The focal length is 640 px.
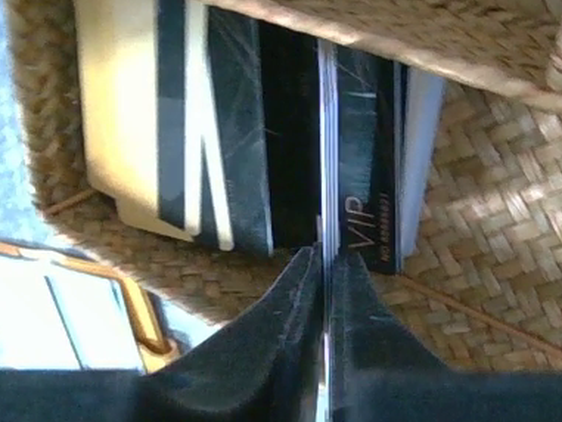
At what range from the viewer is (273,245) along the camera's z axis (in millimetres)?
210

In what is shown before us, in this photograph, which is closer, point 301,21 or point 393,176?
point 301,21

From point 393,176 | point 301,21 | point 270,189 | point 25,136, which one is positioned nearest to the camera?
point 301,21

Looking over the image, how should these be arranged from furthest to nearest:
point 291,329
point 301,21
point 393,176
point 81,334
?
point 81,334, point 393,176, point 301,21, point 291,329

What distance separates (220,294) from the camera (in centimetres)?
21.5

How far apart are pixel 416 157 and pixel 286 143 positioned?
0.134 ft

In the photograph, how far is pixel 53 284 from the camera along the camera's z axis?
1.255ft

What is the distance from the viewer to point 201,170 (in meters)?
0.210

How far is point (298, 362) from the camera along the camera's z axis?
9.2 centimetres

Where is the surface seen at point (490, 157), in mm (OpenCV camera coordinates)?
(65, -17, 191)

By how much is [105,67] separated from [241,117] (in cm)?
5.4

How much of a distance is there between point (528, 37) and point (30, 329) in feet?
1.202

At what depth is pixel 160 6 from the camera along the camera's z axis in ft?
0.625

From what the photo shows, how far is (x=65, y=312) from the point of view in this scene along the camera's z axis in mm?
387

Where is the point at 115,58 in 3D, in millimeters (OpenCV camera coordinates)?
(-52, -49, 209)

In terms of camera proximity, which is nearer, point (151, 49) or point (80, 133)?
point (151, 49)

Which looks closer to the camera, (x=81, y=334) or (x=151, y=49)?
(x=151, y=49)

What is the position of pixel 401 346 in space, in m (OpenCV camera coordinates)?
(0.017, 0.018, 0.086)

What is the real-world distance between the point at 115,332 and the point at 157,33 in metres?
0.211

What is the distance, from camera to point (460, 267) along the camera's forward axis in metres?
0.211

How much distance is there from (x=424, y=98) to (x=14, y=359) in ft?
1.238

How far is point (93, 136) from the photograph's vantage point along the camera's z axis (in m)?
0.234
